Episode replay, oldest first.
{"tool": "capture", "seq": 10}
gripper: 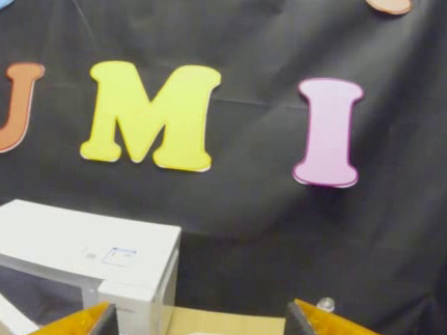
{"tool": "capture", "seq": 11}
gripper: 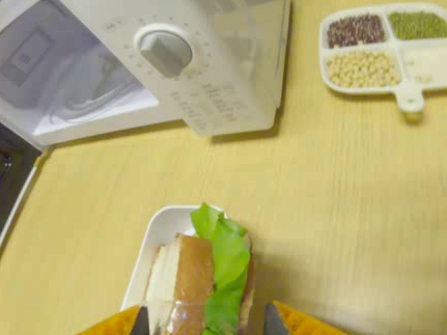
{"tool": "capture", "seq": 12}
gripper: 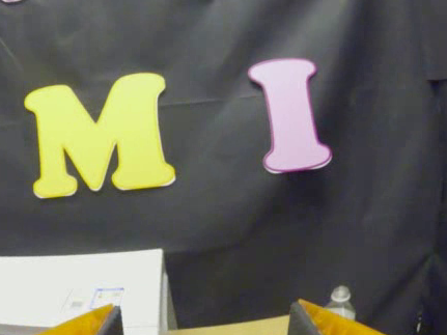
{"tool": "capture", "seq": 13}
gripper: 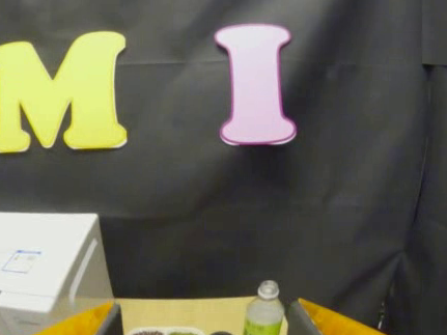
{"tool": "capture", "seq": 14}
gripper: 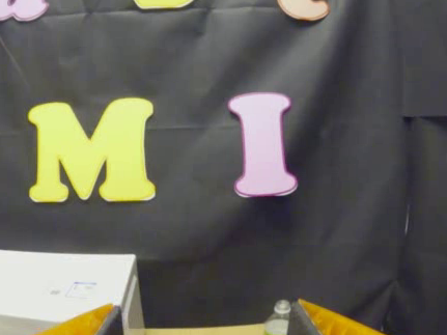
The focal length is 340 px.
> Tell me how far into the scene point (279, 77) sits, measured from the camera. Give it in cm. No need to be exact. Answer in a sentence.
Point (279, 77) lies at roughly 88 centimeters from the camera.
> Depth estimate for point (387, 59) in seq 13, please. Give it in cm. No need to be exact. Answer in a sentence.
Measured from the camera, point (387, 59) in seq 13 is 71 centimeters away.
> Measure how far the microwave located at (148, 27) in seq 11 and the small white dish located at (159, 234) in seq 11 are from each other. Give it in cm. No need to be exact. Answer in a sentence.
The distance from the microwave located at (148, 27) in seq 11 to the small white dish located at (159, 234) in seq 11 is 19 centimeters.
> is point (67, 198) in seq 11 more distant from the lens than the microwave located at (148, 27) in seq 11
yes
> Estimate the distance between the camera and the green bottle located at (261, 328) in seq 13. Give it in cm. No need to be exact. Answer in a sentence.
The distance from the camera to the green bottle located at (261, 328) in seq 13 is 44 centimeters.
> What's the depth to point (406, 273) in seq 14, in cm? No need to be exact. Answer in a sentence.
From where the picture was taken, point (406, 273) in seq 14 is about 84 centimeters away.
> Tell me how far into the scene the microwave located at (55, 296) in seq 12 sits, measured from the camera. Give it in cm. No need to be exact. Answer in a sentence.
The microwave located at (55, 296) in seq 12 sits 42 centimeters from the camera.
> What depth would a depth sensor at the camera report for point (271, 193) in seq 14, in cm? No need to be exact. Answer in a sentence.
Relative to the camera, point (271, 193) in seq 14 sits at a depth of 88 centimeters.
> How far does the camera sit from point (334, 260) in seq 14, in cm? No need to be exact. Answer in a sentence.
The image puts point (334, 260) in seq 14 at a depth of 90 centimeters.
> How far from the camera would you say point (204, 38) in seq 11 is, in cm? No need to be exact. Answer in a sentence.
Point (204, 38) in seq 11 appears at a camera distance of 22 centimeters.
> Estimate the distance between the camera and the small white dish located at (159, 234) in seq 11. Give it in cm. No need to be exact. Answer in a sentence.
Seen from the camera, the small white dish located at (159, 234) in seq 11 lies at a depth of 27 centimeters.
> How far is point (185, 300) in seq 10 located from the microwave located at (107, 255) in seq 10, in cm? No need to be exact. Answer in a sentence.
Going straight from point (185, 300) in seq 10 to the microwave located at (107, 255) in seq 10 covers 44 centimeters.
